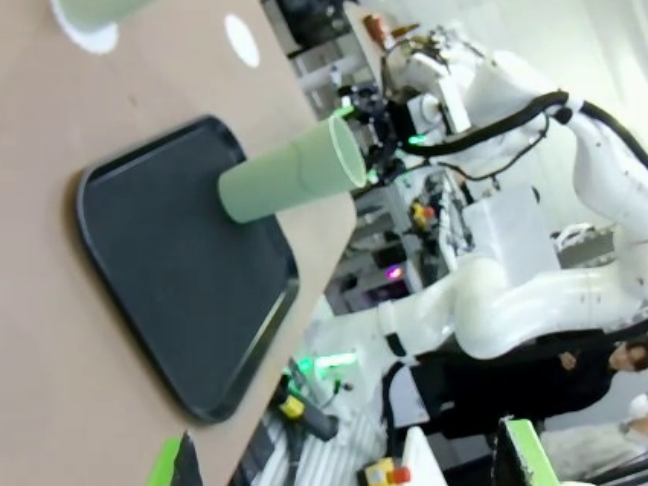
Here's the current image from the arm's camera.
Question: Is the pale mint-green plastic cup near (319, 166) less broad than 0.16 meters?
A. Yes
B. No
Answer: A

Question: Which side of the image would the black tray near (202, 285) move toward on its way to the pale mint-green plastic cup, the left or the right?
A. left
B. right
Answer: B

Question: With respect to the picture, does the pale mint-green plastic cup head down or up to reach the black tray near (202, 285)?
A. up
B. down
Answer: B

